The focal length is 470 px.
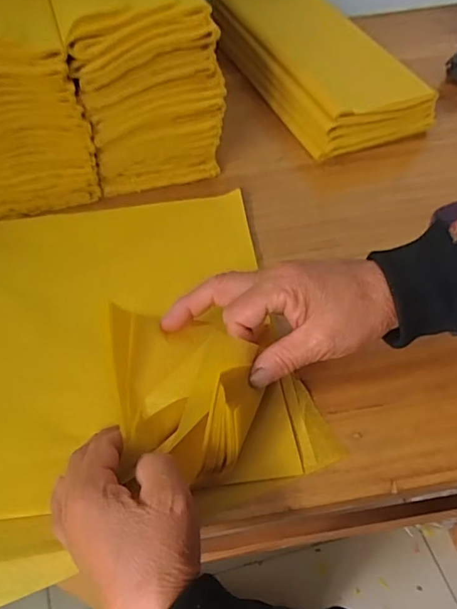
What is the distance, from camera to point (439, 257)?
331 millimetres

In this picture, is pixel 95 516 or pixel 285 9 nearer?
pixel 95 516

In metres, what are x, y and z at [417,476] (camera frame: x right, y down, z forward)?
(0.124, 0.117, 0.301)

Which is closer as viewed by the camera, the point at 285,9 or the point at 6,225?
the point at 6,225

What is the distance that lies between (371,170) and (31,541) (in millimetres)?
471

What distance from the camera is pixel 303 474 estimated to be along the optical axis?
300 mm

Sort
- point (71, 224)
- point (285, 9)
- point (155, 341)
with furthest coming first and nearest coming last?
1. point (285, 9)
2. point (71, 224)
3. point (155, 341)

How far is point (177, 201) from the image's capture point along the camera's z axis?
0.498 m

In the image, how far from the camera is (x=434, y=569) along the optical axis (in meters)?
0.664

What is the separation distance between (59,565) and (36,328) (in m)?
0.193

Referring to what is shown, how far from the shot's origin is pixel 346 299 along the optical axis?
0.300 m

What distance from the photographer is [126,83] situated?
0.455 meters

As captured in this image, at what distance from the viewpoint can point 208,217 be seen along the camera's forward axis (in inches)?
19.19

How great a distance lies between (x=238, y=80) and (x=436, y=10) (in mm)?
299

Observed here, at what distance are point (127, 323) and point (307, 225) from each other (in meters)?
0.228

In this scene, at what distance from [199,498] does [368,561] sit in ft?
1.766

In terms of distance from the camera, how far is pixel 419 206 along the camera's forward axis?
497 mm

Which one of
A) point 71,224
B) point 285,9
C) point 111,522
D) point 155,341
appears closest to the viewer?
point 111,522

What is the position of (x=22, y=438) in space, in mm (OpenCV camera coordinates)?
(-143, 95, 306)

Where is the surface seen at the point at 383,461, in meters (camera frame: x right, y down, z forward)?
(0.105, 0.110, 0.309)

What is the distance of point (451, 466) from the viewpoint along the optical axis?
30.6cm

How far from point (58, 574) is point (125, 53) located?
0.400 m
